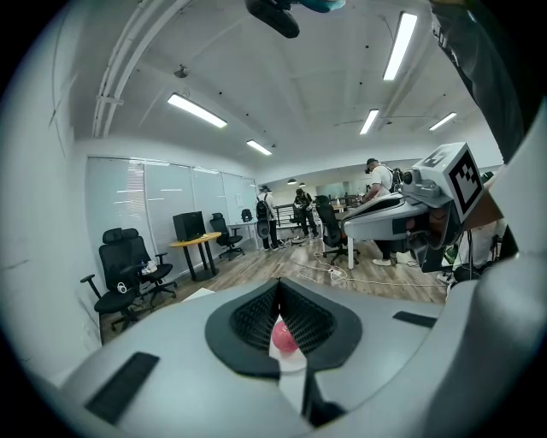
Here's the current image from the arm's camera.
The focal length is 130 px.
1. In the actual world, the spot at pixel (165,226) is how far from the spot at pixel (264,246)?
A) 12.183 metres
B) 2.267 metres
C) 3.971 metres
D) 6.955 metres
B
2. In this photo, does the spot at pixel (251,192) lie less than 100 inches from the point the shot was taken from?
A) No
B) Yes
A
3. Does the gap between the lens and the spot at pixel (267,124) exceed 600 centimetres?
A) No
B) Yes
A
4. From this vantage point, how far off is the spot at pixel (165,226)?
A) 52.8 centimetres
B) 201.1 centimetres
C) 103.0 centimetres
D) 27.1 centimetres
B
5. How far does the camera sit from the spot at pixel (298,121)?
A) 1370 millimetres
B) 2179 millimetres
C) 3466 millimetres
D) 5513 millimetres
C
